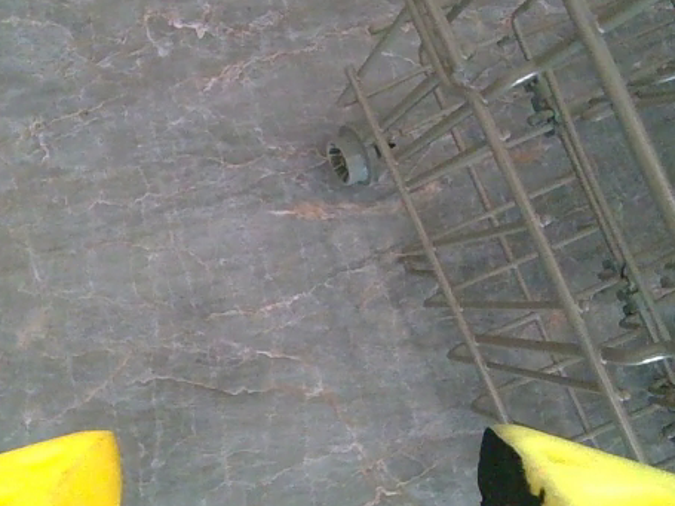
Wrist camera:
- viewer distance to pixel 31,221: 0.300 m.
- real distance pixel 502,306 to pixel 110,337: 0.213 m.
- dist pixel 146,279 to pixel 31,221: 0.068 m.
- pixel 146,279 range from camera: 0.311 m.
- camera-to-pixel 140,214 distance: 0.313 m.
